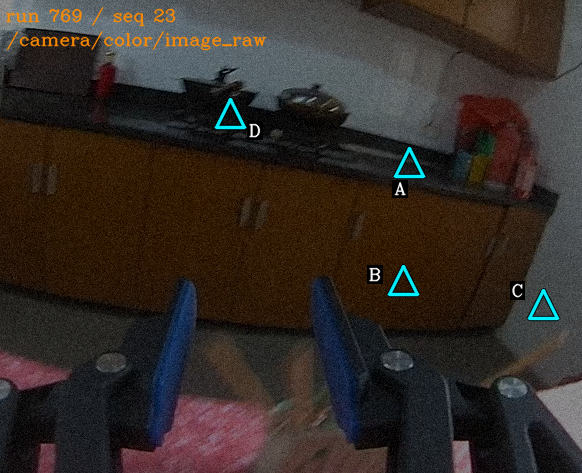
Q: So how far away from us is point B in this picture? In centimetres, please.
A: About 167 centimeters
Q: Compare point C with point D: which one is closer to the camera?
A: Point D
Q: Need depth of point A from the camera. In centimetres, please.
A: About 193 centimeters
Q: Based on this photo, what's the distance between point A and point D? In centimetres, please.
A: About 97 centimeters
